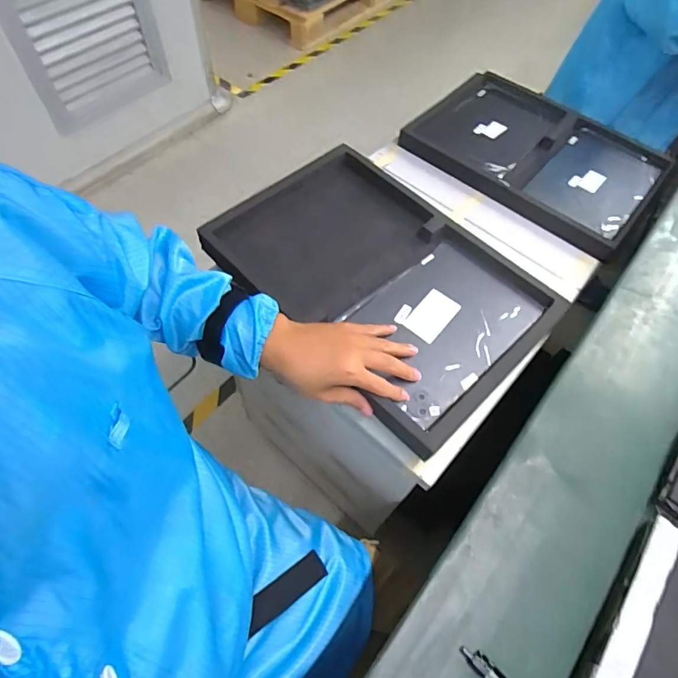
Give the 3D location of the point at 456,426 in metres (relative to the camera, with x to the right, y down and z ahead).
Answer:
(0.135, 0.101, 0.522)

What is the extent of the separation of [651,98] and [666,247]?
2.059 feet

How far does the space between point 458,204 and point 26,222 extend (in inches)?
25.71

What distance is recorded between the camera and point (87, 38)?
1221 mm

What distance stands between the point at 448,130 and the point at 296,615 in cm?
81.5

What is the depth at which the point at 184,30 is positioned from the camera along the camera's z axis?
1360 millimetres

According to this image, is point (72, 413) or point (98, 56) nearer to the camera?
point (72, 413)

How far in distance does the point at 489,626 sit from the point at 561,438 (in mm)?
187

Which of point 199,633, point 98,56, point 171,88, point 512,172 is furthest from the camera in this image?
point 171,88

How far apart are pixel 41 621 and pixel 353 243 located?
0.541 m

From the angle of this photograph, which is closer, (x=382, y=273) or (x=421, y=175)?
(x=382, y=273)

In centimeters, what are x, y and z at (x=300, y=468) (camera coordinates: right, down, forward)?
(-8.9, 30.1, 105.2)

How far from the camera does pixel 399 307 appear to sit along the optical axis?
59.0 centimetres

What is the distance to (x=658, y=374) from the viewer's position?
478mm

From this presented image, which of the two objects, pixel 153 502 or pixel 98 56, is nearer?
pixel 153 502

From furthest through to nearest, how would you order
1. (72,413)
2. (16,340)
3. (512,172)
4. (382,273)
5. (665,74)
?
(665,74) → (512,172) → (382,273) → (72,413) → (16,340)

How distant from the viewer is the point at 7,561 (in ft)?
0.704

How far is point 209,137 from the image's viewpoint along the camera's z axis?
5.262 ft

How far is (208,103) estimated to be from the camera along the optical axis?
5.341 feet

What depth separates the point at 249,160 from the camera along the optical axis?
1.633 m

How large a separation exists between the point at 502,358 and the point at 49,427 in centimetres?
48.4

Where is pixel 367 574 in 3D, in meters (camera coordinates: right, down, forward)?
(0.035, 0.285, 0.546)

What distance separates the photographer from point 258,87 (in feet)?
5.809
